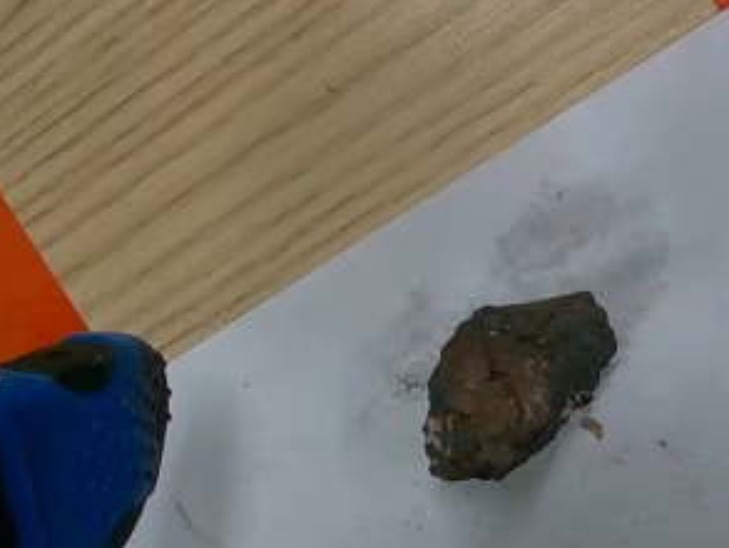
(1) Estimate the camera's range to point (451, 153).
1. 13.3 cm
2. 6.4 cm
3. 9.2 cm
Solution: 1
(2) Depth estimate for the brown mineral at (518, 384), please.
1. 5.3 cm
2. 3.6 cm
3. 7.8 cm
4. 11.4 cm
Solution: 4
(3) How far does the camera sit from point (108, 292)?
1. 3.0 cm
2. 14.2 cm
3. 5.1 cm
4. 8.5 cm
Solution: 2
